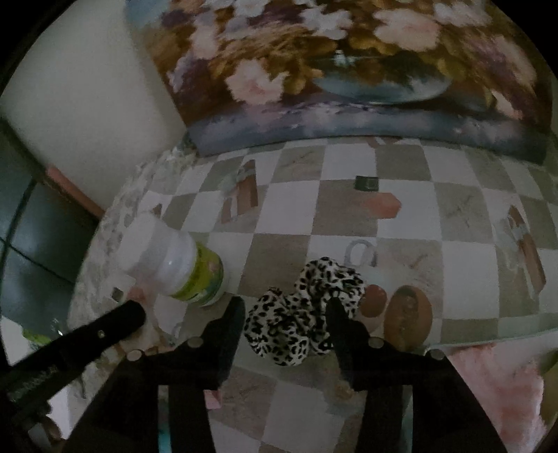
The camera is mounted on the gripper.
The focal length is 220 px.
Q1. Tell me the distance from the viewpoint to the spot at column 129, row 262.
A1. 12.8cm

Q2. depth from camera for the spot at column 409, row 82
A2. 16.0cm

Q3. Estimate how far the spot at column 202, row 288 lies from the spot at column 291, row 231 in the physical scene.
A3. 10.2cm

